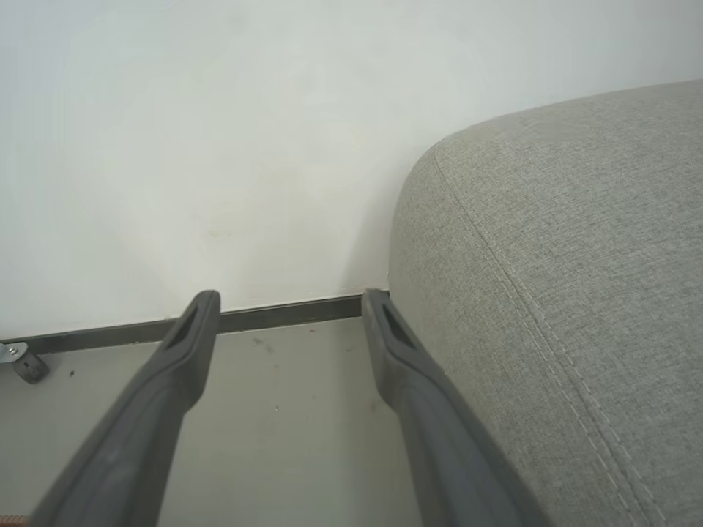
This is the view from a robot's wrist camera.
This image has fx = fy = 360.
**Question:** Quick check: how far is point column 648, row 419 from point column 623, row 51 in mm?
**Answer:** 410 millimetres

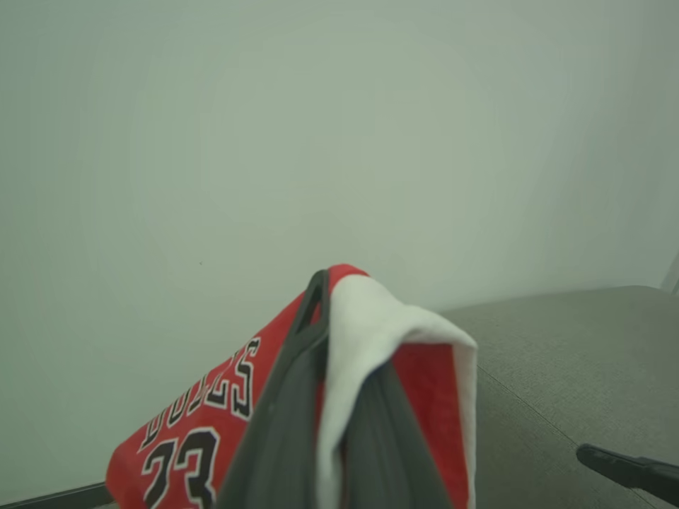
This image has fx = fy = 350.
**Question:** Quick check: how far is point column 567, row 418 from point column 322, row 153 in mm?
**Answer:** 495 millimetres

